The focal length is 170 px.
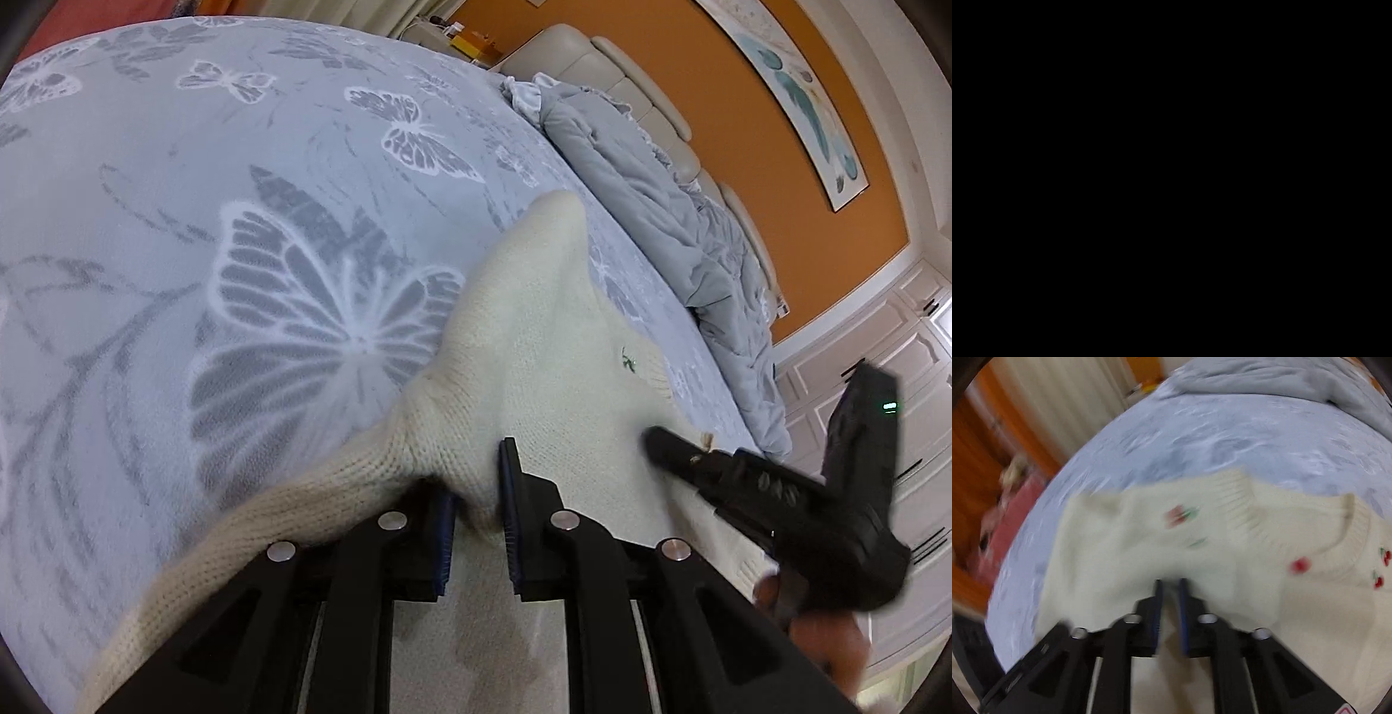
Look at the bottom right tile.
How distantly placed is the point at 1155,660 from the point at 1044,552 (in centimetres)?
24.5

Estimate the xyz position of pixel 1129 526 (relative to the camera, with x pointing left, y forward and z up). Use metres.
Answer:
(0.044, 0.177, 0.009)

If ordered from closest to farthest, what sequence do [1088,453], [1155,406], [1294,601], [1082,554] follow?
[1294,601]
[1082,554]
[1088,453]
[1155,406]

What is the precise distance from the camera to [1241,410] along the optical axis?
0.31 meters

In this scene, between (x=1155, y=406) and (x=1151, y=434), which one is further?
(x=1155, y=406)

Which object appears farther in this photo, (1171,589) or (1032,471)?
(1032,471)

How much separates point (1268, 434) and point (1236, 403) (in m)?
0.22

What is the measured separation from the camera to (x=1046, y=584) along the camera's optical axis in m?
0.17

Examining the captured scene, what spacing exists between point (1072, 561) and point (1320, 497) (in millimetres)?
294

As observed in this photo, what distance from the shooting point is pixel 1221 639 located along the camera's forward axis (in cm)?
6.0

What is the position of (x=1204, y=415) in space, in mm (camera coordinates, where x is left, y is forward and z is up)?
(-72, 328, 279)

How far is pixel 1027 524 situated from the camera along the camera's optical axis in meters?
0.32

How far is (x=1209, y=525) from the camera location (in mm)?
155

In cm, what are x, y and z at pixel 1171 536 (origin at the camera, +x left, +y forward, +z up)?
(0.1, 15.9, -0.1)

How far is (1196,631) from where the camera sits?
7.1cm

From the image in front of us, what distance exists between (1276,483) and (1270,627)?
15.4cm

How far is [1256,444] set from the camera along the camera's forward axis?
219 mm

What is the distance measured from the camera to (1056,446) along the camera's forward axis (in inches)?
35.11

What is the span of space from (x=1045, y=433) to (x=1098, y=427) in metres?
0.48

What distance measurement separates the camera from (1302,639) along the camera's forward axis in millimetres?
82

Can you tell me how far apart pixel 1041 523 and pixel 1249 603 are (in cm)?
38.2

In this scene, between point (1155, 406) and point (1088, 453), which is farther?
point (1155, 406)

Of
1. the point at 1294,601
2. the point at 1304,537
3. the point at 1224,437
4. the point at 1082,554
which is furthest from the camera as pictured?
the point at 1224,437
